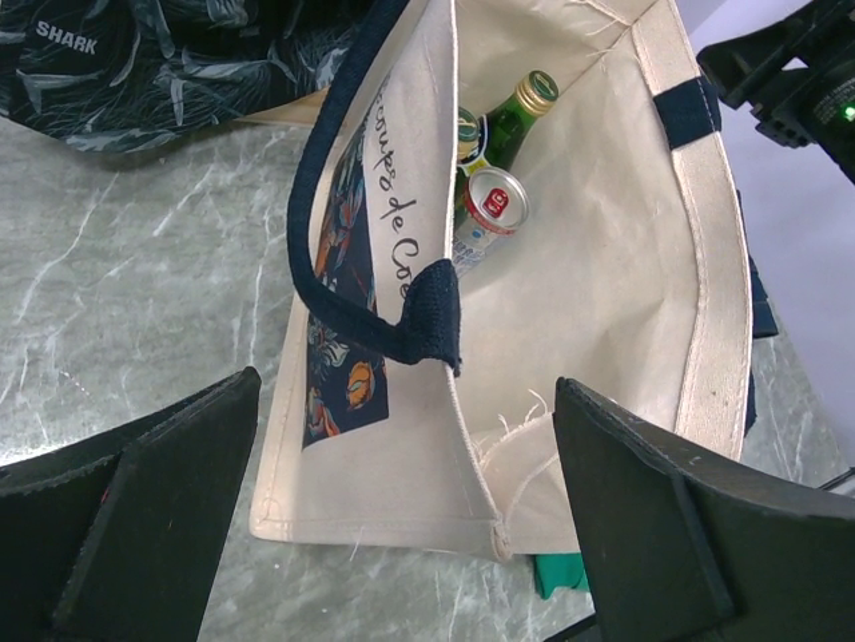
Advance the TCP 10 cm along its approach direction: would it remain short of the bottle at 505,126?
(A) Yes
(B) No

A

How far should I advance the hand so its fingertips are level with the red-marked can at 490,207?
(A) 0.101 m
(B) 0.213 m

B

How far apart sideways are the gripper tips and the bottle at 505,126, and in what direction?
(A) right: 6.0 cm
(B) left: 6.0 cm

A

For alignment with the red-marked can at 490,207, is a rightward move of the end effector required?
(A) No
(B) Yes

B

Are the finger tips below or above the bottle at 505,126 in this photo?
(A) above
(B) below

B

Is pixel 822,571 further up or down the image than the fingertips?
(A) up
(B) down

B

